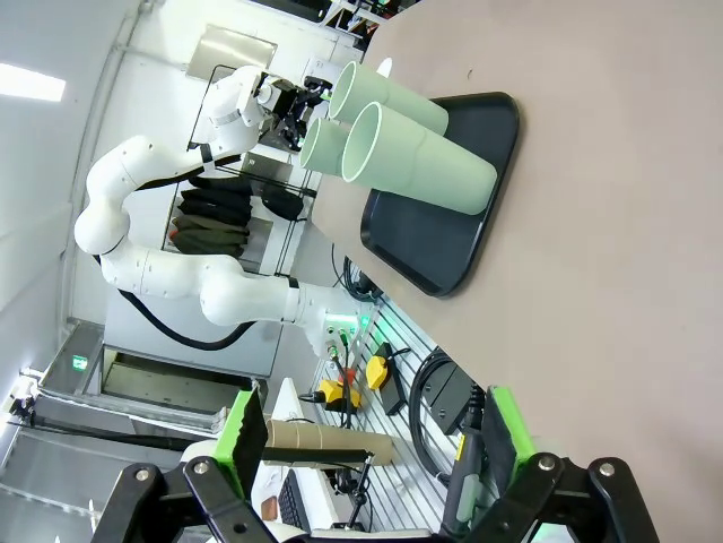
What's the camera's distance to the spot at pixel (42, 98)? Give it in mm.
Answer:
2049 mm
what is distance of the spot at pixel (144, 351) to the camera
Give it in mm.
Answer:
4301 mm
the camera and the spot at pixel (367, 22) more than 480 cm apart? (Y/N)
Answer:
N
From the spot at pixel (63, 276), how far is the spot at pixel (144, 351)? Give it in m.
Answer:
1.295 m
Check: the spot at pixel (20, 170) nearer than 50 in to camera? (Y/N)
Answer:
N
